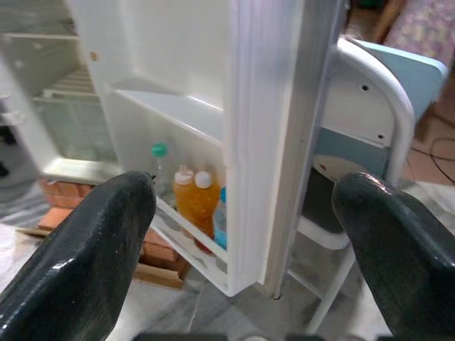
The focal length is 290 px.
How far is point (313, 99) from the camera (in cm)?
34.3
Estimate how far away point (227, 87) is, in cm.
29.9
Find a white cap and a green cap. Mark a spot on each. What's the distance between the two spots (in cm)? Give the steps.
White cap: at (183, 177), depth ~ 57.4 cm
Green cap: at (160, 148), depth ~ 57.4 cm
Difference across the image ~ 7.3 cm
Depth difference = 57.4 - 57.4 = 0.0 cm
Distance = sqrt(difference across the image**2 + depth difference**2) = sqrt(7.3**2 + 0.0**2) = 7.3 cm
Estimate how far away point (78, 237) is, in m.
0.060
